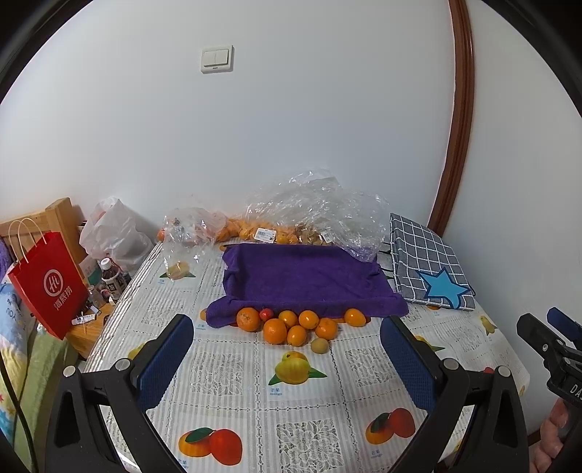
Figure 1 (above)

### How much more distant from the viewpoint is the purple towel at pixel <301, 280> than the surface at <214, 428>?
Approximately 11.2 inches.

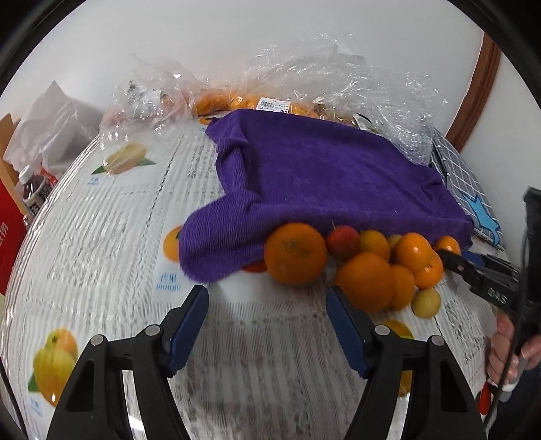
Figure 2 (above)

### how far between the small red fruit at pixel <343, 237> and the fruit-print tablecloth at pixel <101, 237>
I get 7.4 inches.

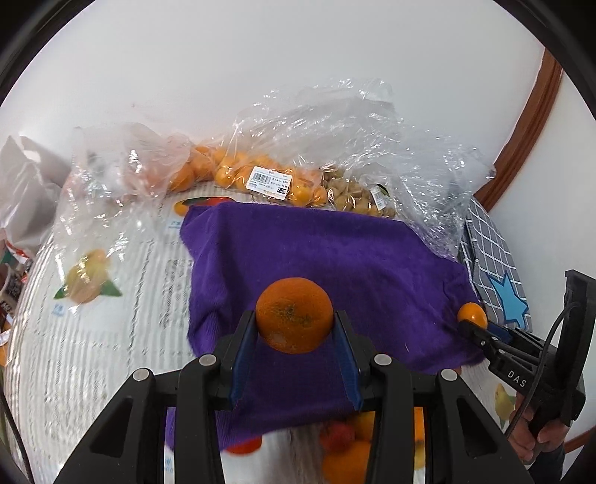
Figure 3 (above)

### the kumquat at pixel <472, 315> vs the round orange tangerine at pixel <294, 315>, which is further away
I'd go with the kumquat.

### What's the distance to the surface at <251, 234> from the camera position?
I'd estimate 9.4 inches.

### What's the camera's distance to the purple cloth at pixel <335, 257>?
The camera is 10.5 inches from the purple cloth at pixel <335, 257>.

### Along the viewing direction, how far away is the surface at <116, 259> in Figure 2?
The depth is 5.0 inches.

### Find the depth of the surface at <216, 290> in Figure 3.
The depth is 6.3 inches.

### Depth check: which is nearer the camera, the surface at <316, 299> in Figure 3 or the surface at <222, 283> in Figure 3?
Looks like the surface at <316, 299> in Figure 3.

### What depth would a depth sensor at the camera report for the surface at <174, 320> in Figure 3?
Somewhere near 6.7 inches.

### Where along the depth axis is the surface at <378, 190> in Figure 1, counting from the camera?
Close to 27.1 inches.

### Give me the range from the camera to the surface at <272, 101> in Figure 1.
I'd estimate 20.4 inches.

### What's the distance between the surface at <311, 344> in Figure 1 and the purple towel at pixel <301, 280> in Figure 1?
roughly 7.1 inches

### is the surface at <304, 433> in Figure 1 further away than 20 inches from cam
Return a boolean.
False

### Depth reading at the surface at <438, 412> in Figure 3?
About 2.0 inches from the camera.

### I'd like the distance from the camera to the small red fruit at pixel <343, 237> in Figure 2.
About 5.0 inches from the camera.

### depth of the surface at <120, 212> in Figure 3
Estimated at 7.4 inches.

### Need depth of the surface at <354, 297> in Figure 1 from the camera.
It's about 17.9 inches away.

